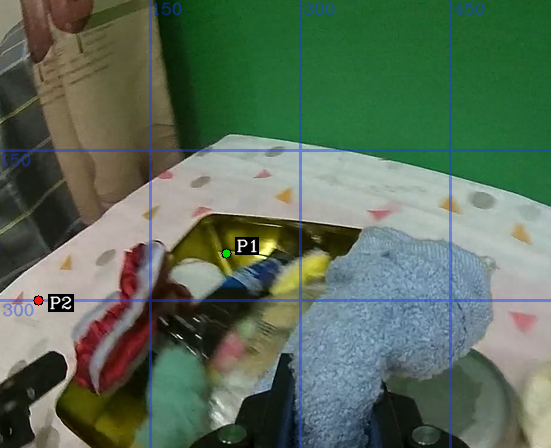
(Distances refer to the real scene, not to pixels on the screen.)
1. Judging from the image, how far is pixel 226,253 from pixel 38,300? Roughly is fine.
27cm
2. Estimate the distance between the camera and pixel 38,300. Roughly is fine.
39cm
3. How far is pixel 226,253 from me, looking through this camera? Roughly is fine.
37cm
